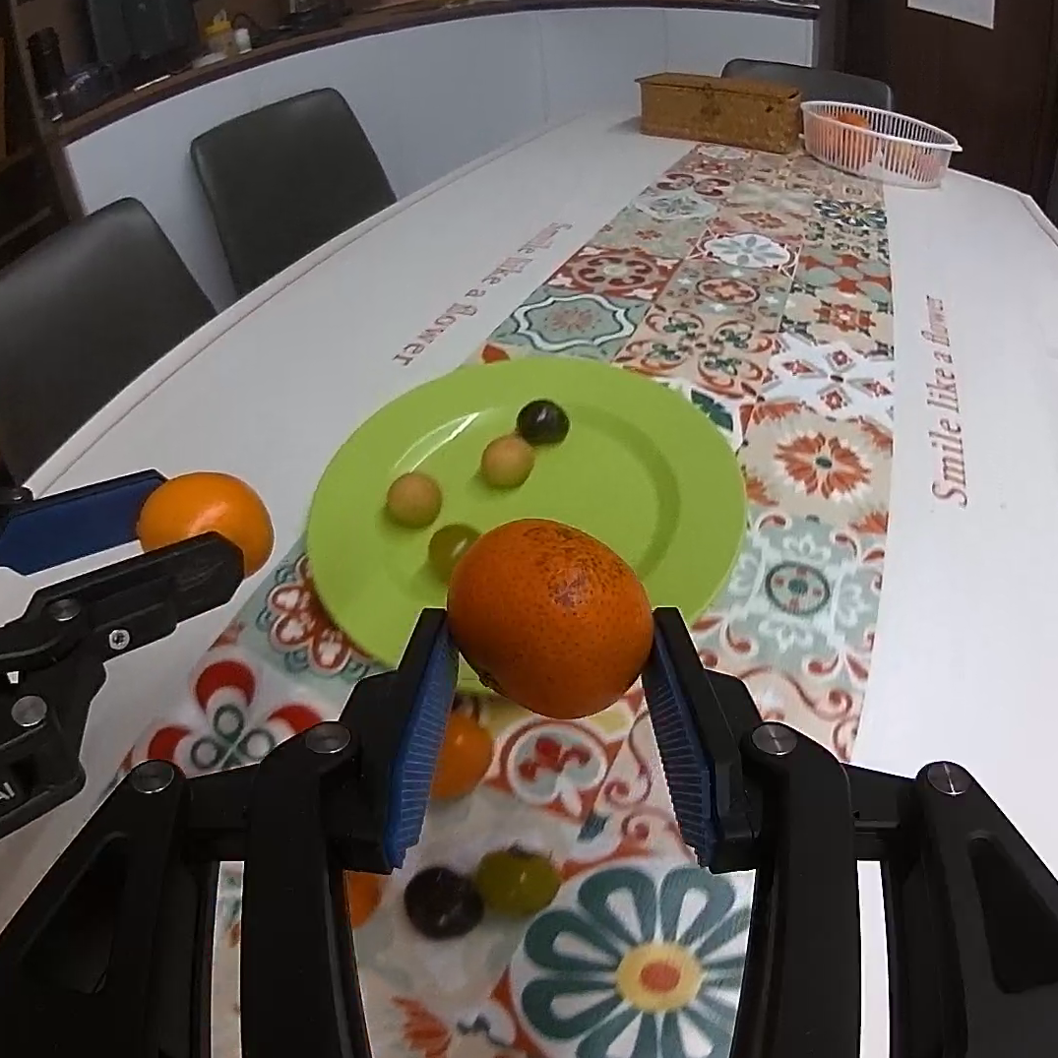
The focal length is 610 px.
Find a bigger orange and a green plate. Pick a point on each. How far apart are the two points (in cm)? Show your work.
Bigger orange: at (548, 610), depth ≈ 10.0 cm
Green plate: at (641, 472), depth ≈ 32.1 cm
Gap in the image plane ≈ 5.2 cm
Depth gap = 32.1 - 10.0 = 22.1 cm
Distance = sqrt(gap in the image plane^2 + depth gap^2) = sqrt(5.2^2 + 22.1^2) = 22.7 cm
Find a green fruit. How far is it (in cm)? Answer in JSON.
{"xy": [516, 882], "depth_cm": 16.4}
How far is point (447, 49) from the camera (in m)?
1.31
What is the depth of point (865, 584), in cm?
26.4
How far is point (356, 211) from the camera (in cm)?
108.3
